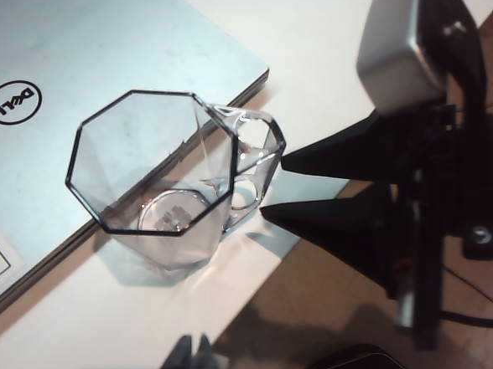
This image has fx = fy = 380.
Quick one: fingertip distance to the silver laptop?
28.7 centimetres
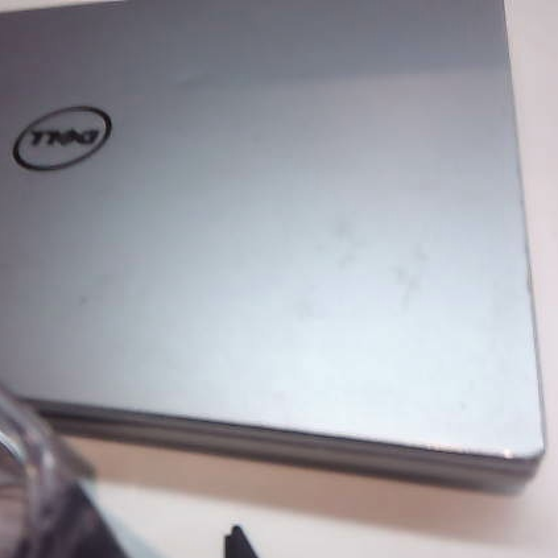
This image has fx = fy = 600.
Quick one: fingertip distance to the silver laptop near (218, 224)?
11.3 centimetres
